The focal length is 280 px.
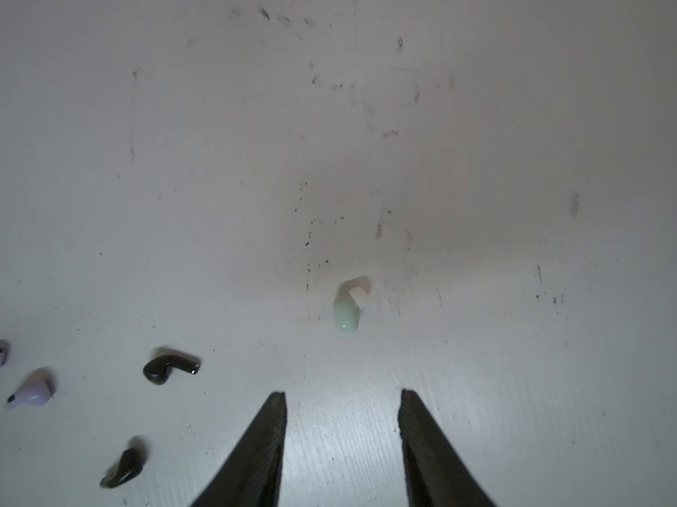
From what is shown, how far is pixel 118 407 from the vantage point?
192 mm

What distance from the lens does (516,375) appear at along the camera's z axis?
0.560 ft

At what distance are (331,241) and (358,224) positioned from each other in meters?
0.020

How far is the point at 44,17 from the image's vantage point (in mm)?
203

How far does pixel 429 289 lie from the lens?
176 mm

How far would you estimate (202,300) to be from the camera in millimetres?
188

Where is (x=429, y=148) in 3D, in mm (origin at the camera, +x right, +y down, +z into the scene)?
(58, -62, 176)

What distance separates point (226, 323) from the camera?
187mm

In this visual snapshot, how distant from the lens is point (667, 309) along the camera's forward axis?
0.536 feet

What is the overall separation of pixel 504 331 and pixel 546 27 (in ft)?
0.583

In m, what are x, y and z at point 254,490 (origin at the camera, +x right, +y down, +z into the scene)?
(-0.019, 0.049, 0.065)

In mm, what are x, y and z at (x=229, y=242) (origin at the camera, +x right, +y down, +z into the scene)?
(-71, -7, 187)

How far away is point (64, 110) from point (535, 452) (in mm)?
371

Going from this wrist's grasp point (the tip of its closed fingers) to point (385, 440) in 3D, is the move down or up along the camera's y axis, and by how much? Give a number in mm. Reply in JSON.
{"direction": "down", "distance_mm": 59}

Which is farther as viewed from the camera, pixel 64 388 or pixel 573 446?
pixel 64 388

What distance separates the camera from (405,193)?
0.177 metres

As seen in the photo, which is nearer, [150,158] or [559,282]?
[559,282]

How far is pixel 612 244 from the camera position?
16.6 centimetres

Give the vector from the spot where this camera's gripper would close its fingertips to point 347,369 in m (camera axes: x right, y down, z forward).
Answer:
(0.005, 0.020, 0.084)

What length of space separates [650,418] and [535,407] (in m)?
0.064

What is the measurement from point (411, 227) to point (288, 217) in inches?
3.09

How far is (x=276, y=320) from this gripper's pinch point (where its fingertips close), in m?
0.097

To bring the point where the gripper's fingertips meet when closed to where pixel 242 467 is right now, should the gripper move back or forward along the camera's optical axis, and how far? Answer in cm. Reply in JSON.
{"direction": "back", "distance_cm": 3.2}

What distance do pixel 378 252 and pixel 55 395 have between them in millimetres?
234
